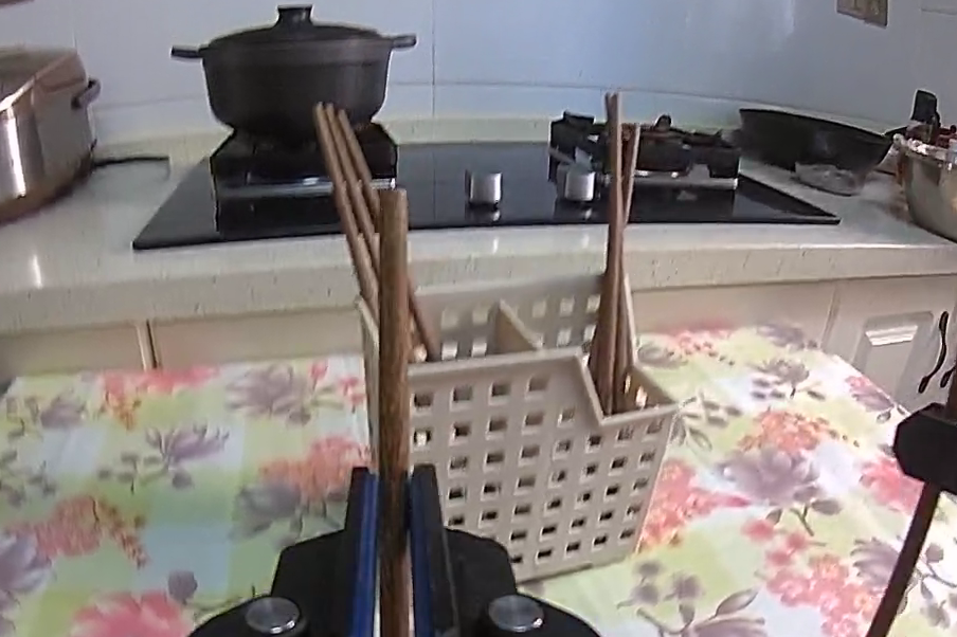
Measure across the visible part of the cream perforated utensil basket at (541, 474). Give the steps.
True size ≈ 15.9 cm
Edge pixels: (531, 282), (554, 572)
Size in the image = √((554 - 531)² + (572 - 282)²) = 291 px
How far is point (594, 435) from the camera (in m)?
0.301
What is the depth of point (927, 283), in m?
0.655
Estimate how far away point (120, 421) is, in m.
0.494
